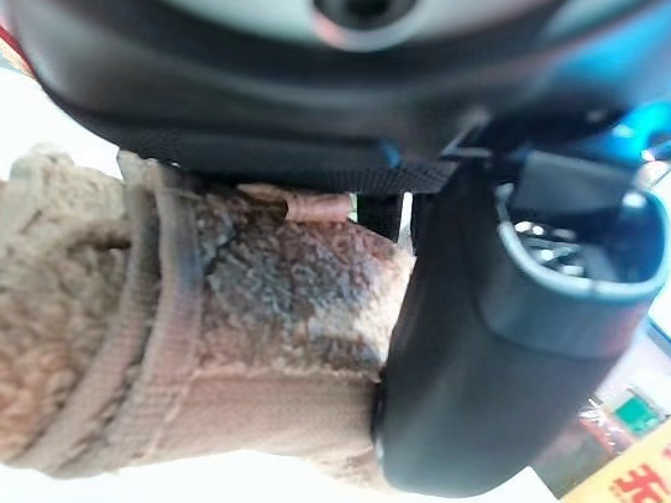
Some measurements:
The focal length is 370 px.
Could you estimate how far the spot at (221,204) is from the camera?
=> about 7.4cm
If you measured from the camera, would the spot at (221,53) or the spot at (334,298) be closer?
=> the spot at (221,53)
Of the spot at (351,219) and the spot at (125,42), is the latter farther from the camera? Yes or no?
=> no
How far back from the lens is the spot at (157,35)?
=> about 4.8cm
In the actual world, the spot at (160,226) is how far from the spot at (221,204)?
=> about 1.2cm
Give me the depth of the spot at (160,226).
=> about 6.7cm
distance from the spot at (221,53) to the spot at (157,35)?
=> about 0.7cm
